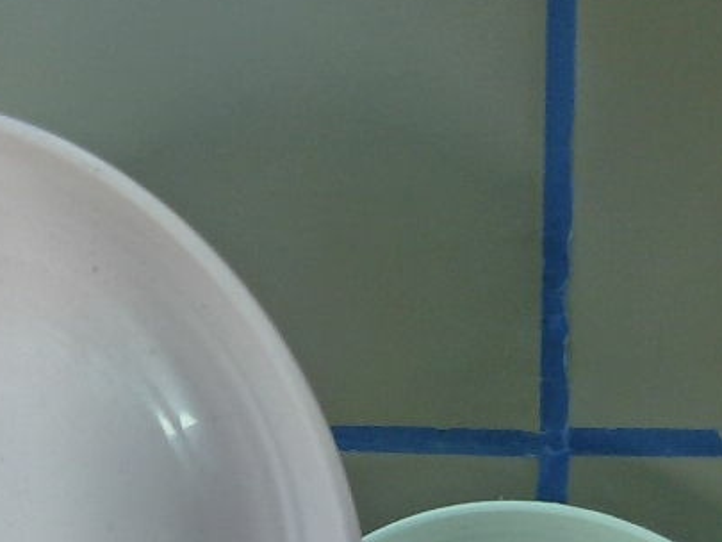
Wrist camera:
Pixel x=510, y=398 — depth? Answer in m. 0.298 m.
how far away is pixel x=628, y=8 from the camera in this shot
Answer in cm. 29.3 cm.
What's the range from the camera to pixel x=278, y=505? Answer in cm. 18.2 cm.
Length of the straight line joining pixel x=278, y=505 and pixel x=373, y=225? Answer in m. 0.140 m.
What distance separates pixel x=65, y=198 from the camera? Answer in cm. 17.7 cm.
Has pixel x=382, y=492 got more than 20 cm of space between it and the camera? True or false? True.
